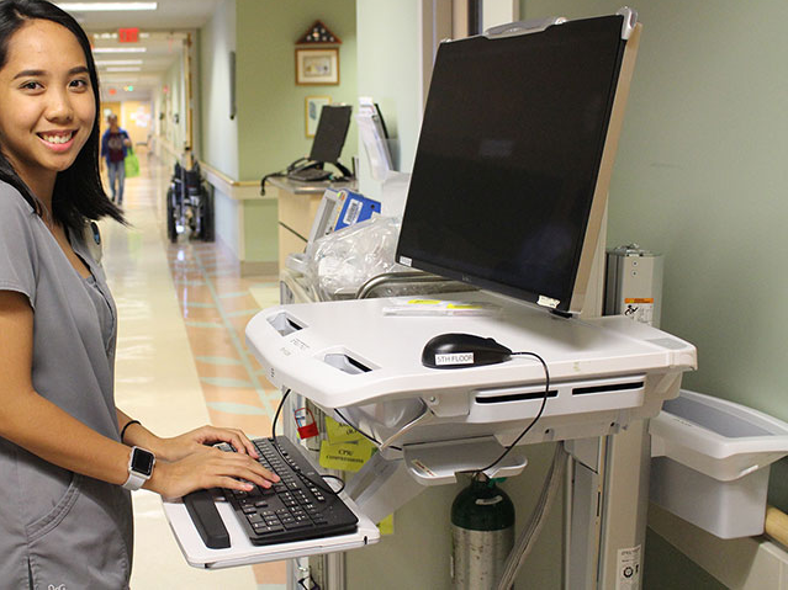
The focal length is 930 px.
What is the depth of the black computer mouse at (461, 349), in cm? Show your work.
Opposite edges: (421, 357), (512, 352)
Actual span ≈ 12.3 cm
Apparent span = √((512 − 421)² + (357 − 352)²) = 91 px
Depth = focal length × actual span / apparent span = 930 × 12.3 / 91 = 125.7 cm
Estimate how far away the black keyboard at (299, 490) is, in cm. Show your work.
Opposite edges: (256, 439), (337, 536)
Actual span ≈ 18.7 cm
Apparent span = √((337 − 256)² + (536 − 439)²) = 126 px
Depth = focal length × actual span / apparent span = 930 × 18.7 / 126 = 138.0 cm
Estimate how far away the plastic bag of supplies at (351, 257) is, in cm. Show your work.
Opposite edges: (307, 265), (400, 230)
Actual span ≈ 23.8 cm
Apparent span = √((400 − 307)² + (265 − 230)²) = 99 px
Depth = focal length × actual span / apparent span = 930 × 23.8 / 99 = 223.6 cm
